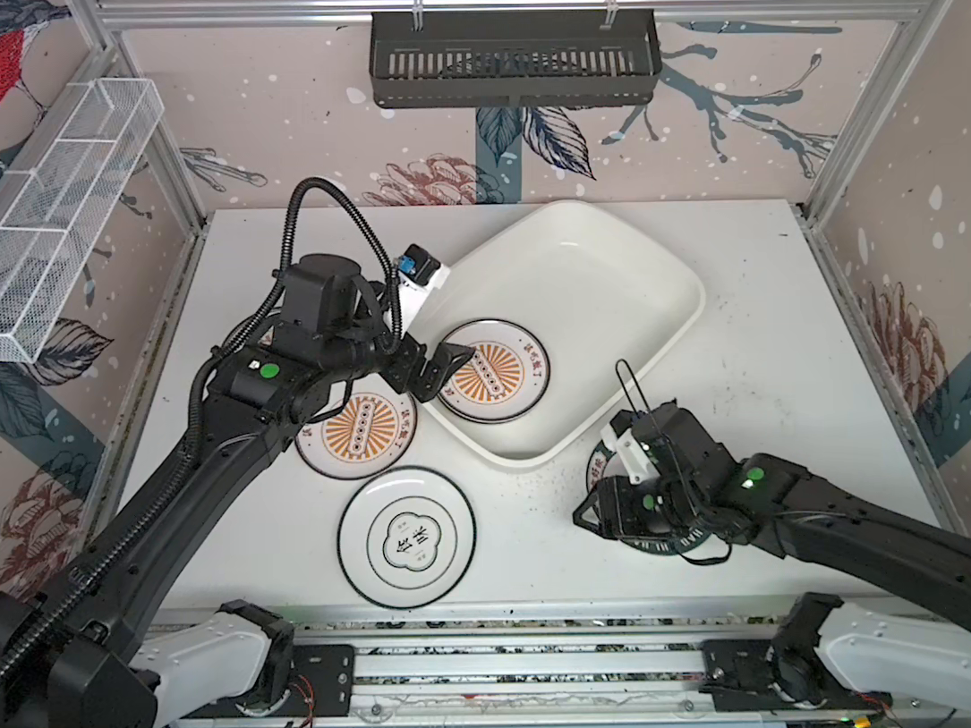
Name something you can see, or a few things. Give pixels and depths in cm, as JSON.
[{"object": "white plastic bin", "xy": [607, 301], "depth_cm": 106.9}, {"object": "black rim flower plate front", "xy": [407, 538], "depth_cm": 85.0}]
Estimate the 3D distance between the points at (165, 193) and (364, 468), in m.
0.656
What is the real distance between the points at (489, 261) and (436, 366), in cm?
41.2
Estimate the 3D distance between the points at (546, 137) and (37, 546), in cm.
97.2
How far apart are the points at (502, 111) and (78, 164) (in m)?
0.646
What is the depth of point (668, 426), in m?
0.655
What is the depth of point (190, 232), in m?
1.272
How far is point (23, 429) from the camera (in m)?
0.821
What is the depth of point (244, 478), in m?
0.510
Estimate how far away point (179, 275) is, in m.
1.216
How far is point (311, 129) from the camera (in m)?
1.139
